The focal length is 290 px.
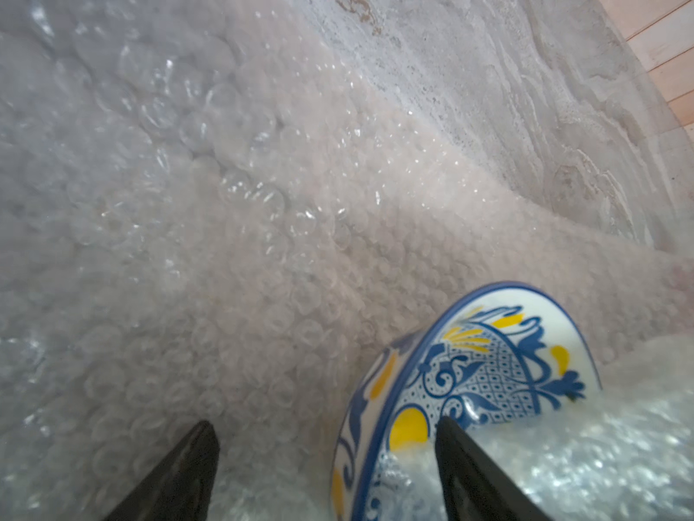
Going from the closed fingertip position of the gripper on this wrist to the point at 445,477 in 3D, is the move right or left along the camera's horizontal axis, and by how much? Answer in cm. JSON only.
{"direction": "right", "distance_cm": 3.7}

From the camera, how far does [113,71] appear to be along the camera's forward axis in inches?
3.59

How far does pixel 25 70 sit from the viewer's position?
80 millimetres

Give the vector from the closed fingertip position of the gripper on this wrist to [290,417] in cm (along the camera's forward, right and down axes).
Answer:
(1.5, -1.5, 0.3)

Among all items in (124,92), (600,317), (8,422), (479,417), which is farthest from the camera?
(600,317)

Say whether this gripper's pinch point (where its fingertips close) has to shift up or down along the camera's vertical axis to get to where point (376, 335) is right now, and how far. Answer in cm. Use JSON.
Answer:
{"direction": "up", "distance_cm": 2.0}

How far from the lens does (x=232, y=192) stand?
107 millimetres

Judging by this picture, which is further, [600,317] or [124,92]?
[600,317]

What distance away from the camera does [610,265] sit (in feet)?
0.886

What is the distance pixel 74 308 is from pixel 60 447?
0.036 meters

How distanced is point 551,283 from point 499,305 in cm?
14.0

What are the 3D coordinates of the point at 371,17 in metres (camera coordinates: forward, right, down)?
(0.155, 0.012, -0.118)

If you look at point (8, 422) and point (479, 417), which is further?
point (479, 417)

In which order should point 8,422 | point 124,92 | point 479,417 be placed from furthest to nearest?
point 479,417
point 124,92
point 8,422

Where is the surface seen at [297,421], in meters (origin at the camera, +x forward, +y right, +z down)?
(0.110, -0.019, 0.058)

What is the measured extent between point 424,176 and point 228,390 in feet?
0.443

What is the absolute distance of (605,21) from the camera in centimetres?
33.9

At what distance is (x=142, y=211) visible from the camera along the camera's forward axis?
91mm

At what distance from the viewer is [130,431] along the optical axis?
0.082 m

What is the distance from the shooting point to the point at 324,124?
0.132 m

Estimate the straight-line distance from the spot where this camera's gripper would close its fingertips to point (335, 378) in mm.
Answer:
27

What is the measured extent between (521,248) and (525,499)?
0.167m

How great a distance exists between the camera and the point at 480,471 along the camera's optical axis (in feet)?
0.236

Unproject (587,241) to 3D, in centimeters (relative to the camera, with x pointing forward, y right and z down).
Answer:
(25.4, 19.4, -1.4)

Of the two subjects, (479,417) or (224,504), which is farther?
(479,417)

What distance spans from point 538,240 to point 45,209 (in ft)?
0.848

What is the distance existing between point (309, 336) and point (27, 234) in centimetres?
9.2
